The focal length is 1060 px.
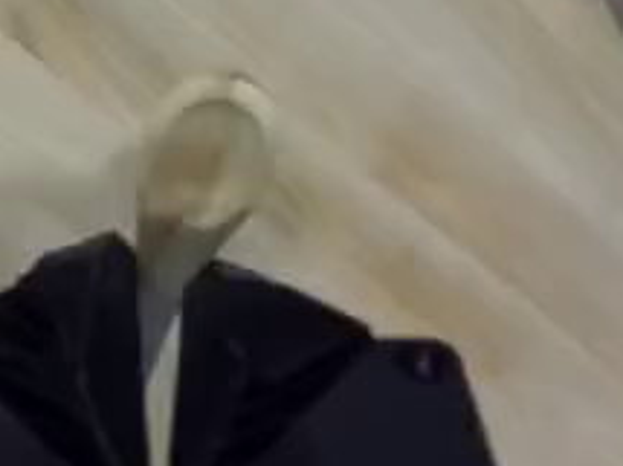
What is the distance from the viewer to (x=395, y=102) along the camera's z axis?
0.45 metres

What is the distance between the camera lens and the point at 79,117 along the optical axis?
1.268 ft

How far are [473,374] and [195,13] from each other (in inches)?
7.68

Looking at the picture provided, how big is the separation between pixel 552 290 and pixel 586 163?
0.192ft

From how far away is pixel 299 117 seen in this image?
42.7 centimetres

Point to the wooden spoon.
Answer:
(204, 151)

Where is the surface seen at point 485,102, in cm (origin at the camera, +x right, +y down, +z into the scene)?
(7.2, -5.6, 46.5)

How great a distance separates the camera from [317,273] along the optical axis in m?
0.43

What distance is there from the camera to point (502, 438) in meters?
0.48

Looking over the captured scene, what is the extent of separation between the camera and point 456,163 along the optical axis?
46.0 cm

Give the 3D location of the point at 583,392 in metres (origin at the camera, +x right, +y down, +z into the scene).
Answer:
(0.118, 0.070, 0.496)

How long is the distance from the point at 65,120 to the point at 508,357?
219 mm

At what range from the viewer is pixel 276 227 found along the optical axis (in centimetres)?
42.5

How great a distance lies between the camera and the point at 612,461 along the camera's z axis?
1.657ft

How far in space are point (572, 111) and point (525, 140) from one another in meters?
0.03
